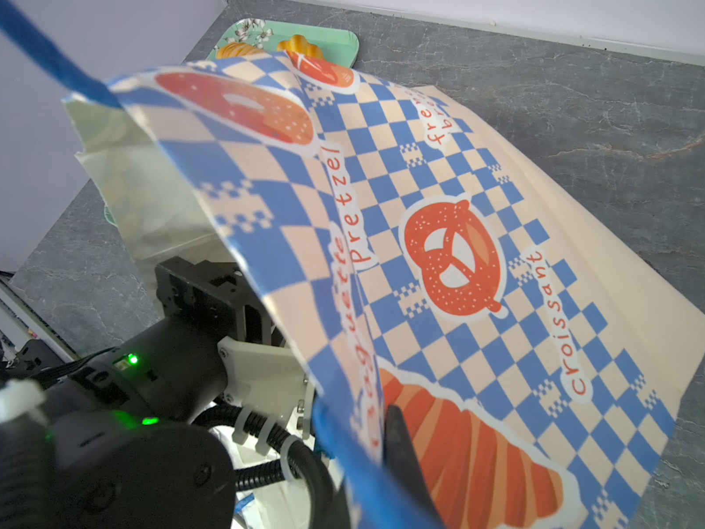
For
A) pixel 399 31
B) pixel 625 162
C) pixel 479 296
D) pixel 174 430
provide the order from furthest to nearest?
pixel 399 31, pixel 625 162, pixel 479 296, pixel 174 430

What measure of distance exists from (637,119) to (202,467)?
528 millimetres

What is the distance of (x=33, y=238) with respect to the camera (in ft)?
1.980

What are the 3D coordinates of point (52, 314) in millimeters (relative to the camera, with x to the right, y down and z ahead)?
(-471, 74, 525)

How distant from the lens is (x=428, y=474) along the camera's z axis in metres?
0.109

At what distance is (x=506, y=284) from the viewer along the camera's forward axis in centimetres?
17.2

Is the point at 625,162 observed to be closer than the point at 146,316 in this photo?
Yes

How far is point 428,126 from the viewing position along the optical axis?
202mm

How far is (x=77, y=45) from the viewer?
1.914ft

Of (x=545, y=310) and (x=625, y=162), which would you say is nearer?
(x=545, y=310)

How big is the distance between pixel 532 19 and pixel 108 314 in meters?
0.776

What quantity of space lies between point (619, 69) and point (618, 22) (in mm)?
71

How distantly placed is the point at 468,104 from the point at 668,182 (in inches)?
10.23

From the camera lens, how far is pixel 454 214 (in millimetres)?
184

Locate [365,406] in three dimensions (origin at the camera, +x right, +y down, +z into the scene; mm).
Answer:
(4, 37, 84)

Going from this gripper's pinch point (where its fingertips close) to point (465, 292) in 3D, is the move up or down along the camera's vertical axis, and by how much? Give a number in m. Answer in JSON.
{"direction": "up", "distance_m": 0.033}

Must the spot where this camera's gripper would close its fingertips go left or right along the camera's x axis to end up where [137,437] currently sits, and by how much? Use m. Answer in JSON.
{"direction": "left", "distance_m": 0.072}

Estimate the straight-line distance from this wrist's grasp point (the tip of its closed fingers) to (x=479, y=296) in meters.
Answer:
0.100

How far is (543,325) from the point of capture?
0.165 metres

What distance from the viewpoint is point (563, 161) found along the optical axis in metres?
0.349

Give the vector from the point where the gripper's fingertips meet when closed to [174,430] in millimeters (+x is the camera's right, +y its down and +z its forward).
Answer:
(-66, 4, 10)

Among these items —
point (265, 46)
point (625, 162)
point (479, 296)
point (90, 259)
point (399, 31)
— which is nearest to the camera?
point (479, 296)

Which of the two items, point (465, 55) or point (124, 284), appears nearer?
point (465, 55)

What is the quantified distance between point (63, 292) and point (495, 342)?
66.3cm

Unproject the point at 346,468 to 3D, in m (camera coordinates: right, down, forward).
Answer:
(-0.001, 0.044, 0.070)

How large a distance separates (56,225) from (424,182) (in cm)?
71.4

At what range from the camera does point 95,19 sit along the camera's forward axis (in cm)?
58.6
